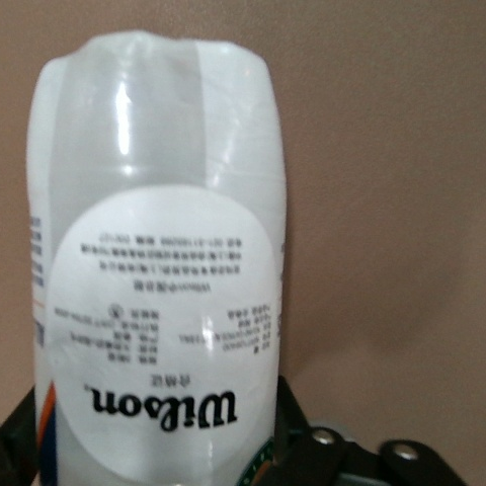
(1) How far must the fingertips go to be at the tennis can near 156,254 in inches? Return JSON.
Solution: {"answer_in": 3.5}
